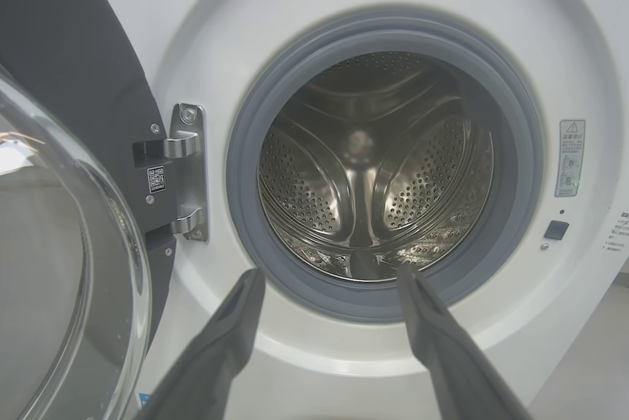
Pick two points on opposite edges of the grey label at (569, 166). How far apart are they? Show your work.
Real span: about 7.9 cm
Edges: (568, 196), (573, 120)
Apparent span = sqrt((573 - 568)^2 + (196 - 120)^2) = 76 px
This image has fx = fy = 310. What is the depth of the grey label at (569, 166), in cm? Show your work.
Depth = focal length * real span / apparent span = 310 * 7.9 / 76 = 32.2 cm
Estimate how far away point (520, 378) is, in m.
0.436
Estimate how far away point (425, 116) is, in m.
0.610
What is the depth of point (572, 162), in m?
0.315
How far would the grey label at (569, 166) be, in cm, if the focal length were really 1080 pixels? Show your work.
Depth = focal length * real span / apparent span = 1080 * 7.9 / 76 = 112.3 cm
